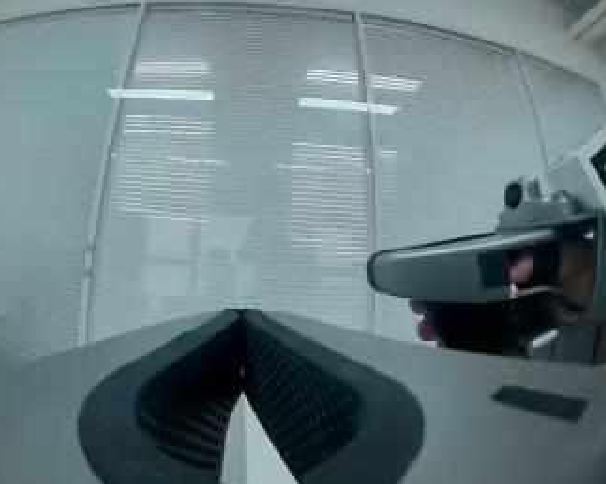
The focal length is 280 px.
1. Tell me the distance from the camera to the surface at column 492, row 170.
131.0 cm
2. What depth does the camera see the surface at column 36, row 51 at?
82.3 cm
3. How far does the camera sit from the surface at column 349, row 228?
114.4 cm
4. what depth is the surface at column 334, row 243 at
112.9 cm
5. Compute the depth of the surface at column 142, row 29 in camera coordinates.
96.2 cm
6. Estimate how far from the lens the surface at column 194, row 272 is.
101.6 cm
7. More than 200 cm between the camera and the surface at column 230, row 27?
no
